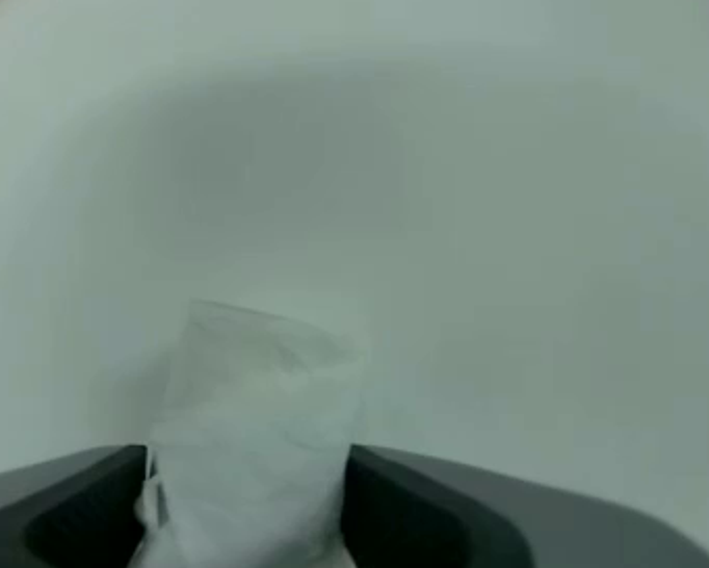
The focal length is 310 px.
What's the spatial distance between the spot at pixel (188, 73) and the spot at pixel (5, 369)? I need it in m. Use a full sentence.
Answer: A straight line from the spot at pixel (188, 73) to the spot at pixel (5, 369) would be 0.239 m long.
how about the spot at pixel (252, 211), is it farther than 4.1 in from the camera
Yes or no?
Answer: Yes
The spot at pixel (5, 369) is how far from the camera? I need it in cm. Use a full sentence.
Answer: Seen from the camera, the spot at pixel (5, 369) lies at a depth of 11.8 cm.
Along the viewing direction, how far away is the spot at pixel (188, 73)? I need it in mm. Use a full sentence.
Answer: The estimated depth of the spot at pixel (188, 73) from the camera is 161 mm.
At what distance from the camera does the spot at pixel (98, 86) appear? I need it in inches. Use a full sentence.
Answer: From the viewpoint of this photo, the spot at pixel (98, 86) is 6.6 in away.
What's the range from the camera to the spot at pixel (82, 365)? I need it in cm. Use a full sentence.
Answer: The distance between the lens and the spot at pixel (82, 365) is 12.0 cm.
